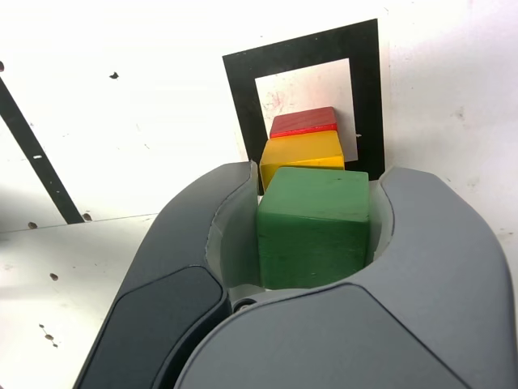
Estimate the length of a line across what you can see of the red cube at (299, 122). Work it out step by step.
Physical size ≈ 4.0 cm
Opposite edges: (272, 126), (336, 117)
Apparent size = √((336 − 272)² + (126 − 117)²) = 65 px
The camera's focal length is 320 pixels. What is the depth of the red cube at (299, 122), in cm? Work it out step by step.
Distance from the camera = focal length × physical size ÷ apparent size = 320 × 4.0 ÷ 65 = 19.7 cm
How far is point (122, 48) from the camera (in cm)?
21.4
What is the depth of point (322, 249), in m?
0.114
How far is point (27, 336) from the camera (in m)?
0.406
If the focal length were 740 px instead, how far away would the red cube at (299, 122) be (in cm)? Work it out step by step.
Distance from the camera = focal length × physical size ÷ apparent size = 740 × 4.0 ÷ 65 = 45.5 cm
